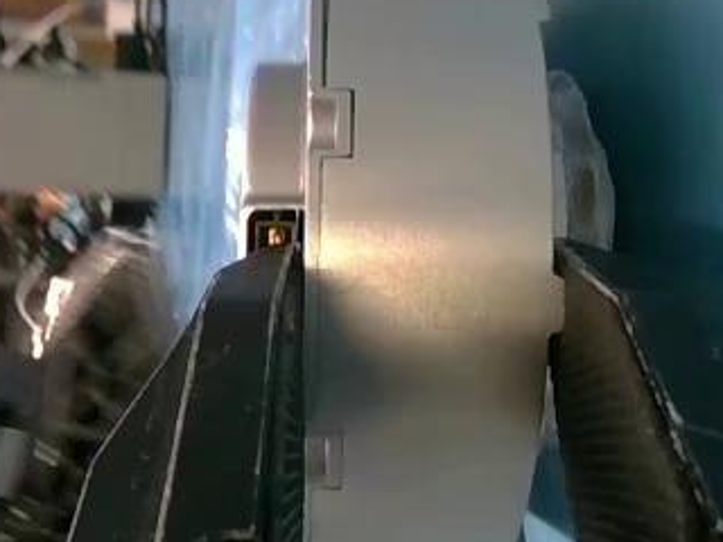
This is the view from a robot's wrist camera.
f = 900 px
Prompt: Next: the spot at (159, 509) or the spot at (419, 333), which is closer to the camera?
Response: the spot at (159, 509)

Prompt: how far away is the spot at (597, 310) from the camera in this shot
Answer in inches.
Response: 3.2 inches

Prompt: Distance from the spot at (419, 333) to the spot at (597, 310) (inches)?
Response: 0.7 inches

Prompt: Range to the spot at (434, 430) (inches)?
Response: 3.7 inches

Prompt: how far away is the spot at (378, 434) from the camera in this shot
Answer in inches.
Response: 3.7 inches

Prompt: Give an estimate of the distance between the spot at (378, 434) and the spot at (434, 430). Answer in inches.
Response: 0.2 inches

